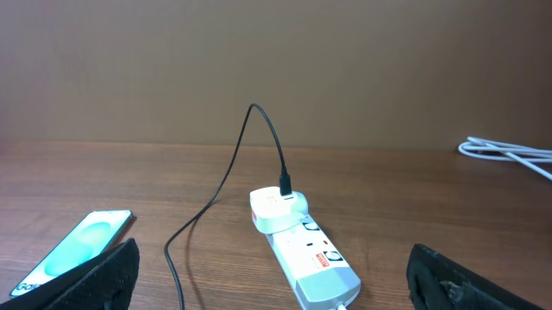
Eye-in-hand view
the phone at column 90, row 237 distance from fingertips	0.376 m
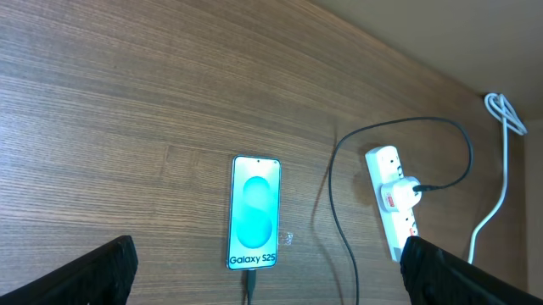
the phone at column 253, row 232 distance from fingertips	0.277 m
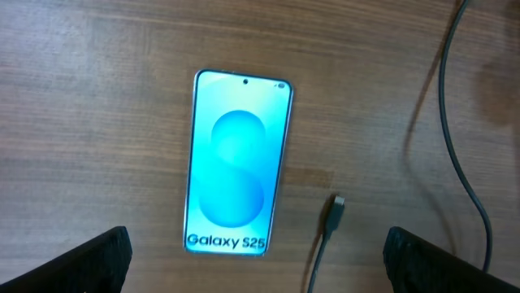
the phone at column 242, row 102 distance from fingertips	0.117 m
